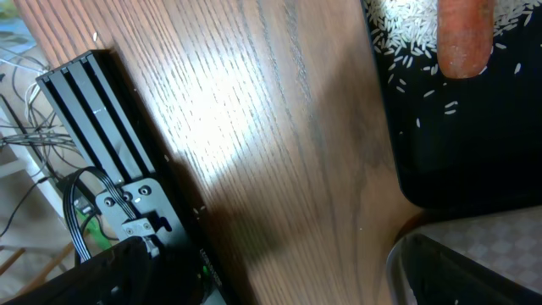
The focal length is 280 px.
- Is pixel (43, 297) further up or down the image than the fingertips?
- down
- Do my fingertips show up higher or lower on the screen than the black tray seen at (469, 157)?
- lower
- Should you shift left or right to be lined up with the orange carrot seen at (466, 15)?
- right
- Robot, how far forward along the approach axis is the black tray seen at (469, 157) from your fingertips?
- about 113 mm
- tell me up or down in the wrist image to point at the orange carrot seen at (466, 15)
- up
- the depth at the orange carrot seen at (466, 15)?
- about 155 mm
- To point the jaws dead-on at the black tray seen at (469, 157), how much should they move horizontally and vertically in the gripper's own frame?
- right: 149 mm, down: 21 mm
